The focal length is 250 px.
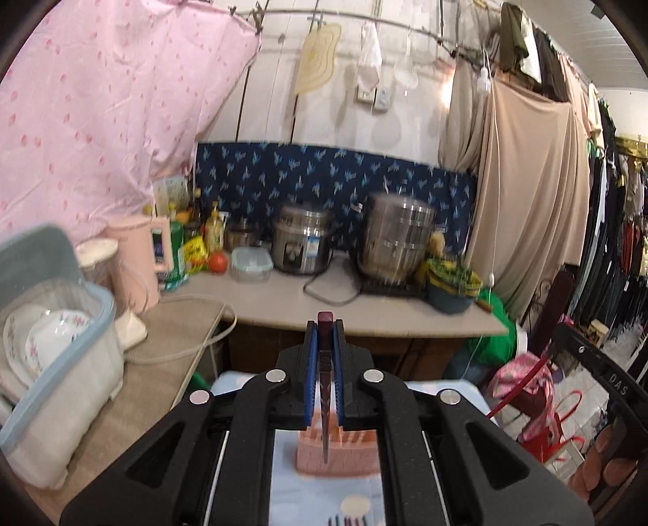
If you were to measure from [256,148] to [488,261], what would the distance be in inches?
50.01

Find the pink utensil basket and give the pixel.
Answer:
(336, 457)

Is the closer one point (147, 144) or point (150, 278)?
point (150, 278)

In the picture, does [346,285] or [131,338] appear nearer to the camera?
[131,338]

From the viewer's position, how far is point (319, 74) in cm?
81.0

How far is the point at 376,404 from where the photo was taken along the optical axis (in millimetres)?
69

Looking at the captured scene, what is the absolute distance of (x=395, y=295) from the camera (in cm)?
92.6

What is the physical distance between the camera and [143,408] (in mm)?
301

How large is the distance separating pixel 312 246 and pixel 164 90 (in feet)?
2.835

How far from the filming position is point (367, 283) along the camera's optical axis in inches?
36.29

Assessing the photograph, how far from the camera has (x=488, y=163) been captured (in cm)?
96.7

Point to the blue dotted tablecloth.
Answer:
[292,486]

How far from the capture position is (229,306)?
27.79 inches

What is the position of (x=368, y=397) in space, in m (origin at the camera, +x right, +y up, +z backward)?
(0.014, -0.044, -0.072)

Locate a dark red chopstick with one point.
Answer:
[324,389]

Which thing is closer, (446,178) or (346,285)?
(346,285)

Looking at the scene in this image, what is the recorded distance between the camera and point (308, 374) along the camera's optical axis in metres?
0.082

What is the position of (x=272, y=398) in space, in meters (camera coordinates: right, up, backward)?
(-0.017, -0.045, -0.072)

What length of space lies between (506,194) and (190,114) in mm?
1511

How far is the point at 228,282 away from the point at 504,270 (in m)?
1.428
